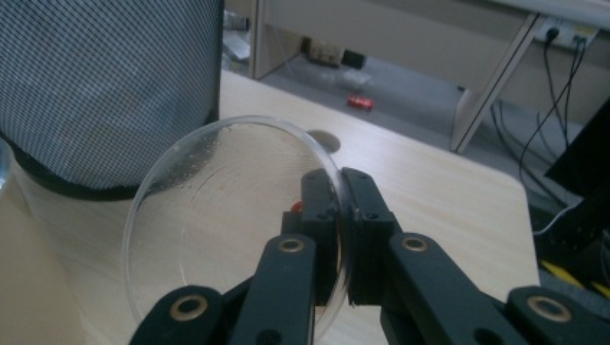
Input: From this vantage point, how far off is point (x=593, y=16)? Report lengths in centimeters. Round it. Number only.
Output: 107
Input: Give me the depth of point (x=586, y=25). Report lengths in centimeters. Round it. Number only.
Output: 109
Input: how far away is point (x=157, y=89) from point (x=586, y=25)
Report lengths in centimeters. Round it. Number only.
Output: 146
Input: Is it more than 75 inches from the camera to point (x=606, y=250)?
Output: no
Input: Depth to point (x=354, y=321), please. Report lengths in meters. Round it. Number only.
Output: 0.23
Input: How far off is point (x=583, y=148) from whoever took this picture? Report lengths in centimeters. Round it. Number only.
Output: 115
